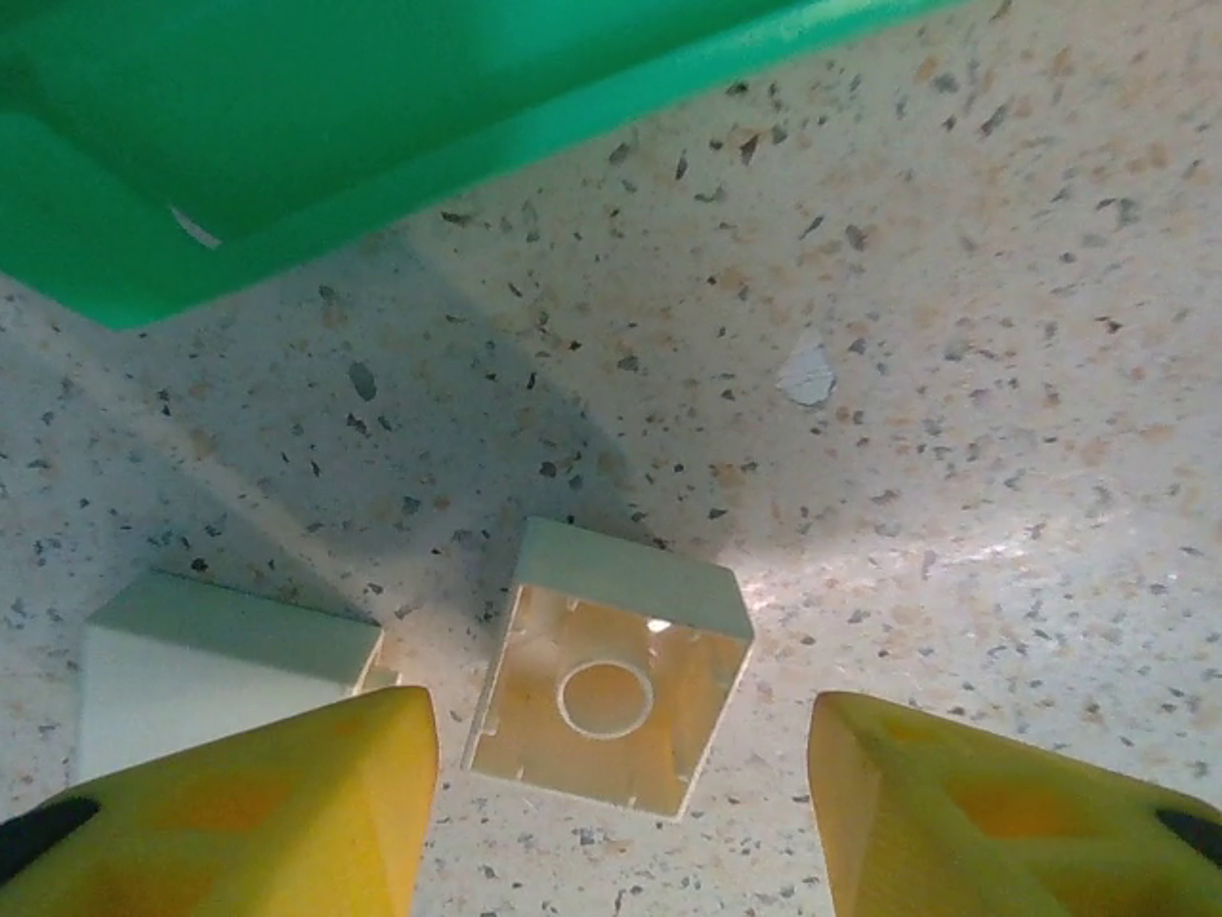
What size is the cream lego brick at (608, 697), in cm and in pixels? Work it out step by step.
Real size ≈ 3.5 cm
Opposite edges: (581, 795), (649, 550)
Size in pixels = sqrt((649 - 581)^2 + (795 - 550)^2) = 254 px
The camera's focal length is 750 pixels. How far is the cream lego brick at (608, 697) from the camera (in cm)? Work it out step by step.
Depth = focal length * real size / size in pixels = 750 * 3.5 / 254 = 10.3 cm
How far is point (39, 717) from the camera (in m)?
0.12
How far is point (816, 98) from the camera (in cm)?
9.5
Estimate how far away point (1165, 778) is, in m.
0.13
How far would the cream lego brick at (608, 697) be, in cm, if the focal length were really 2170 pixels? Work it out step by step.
Depth = focal length * real size / size in pixels = 2170 * 3.5 / 254 = 29.9 cm
